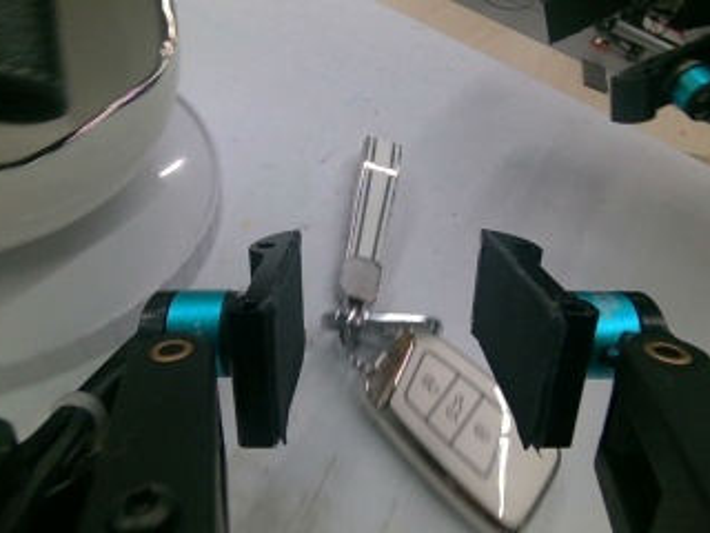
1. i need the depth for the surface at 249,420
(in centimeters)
~8.3 centimeters
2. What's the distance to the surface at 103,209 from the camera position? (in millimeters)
~171 millimeters
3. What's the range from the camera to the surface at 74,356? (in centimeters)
~14.6 centimeters
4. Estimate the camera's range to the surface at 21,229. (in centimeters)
~13.1 centimeters
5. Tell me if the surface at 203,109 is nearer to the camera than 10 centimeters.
No
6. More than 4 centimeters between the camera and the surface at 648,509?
Yes
